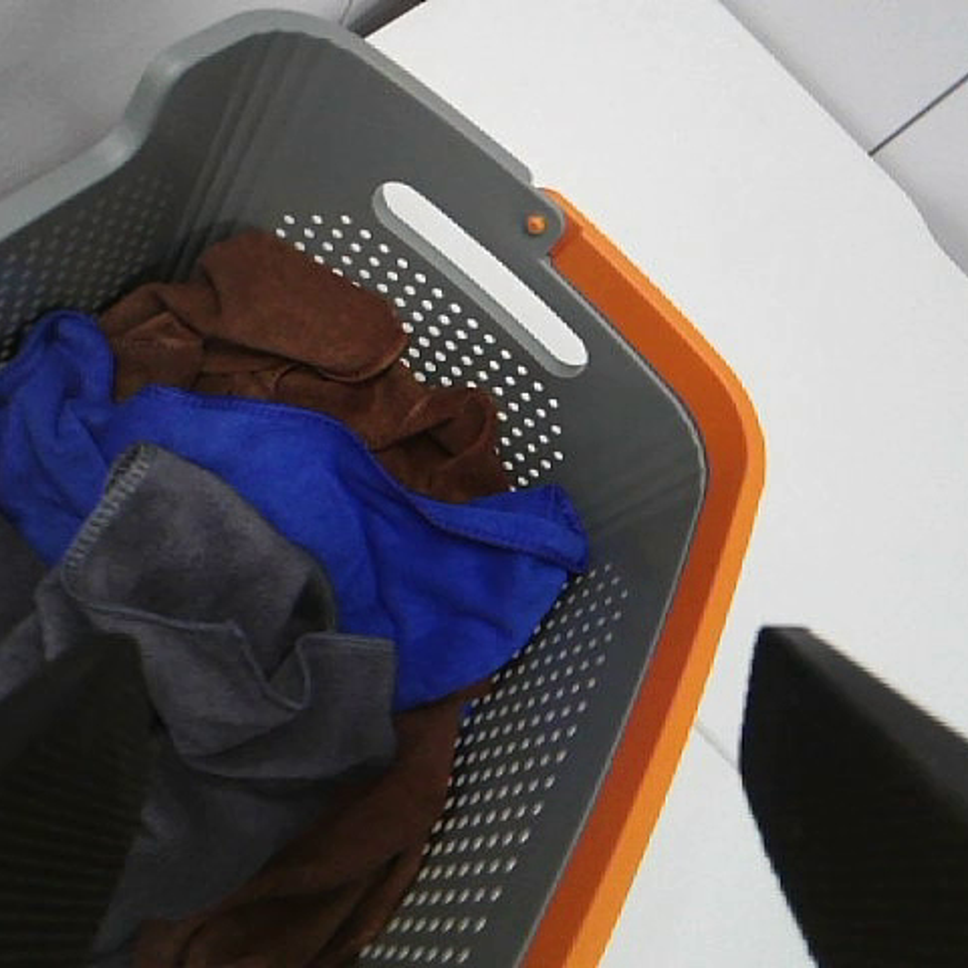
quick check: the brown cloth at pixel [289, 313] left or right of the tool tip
left
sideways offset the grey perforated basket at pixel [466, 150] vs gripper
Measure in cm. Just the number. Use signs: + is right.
1.3
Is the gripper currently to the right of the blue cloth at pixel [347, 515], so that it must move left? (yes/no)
yes
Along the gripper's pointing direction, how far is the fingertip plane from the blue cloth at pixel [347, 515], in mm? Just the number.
302
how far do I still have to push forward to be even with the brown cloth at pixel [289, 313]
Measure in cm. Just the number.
32.9
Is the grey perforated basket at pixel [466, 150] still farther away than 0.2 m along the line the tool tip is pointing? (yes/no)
yes
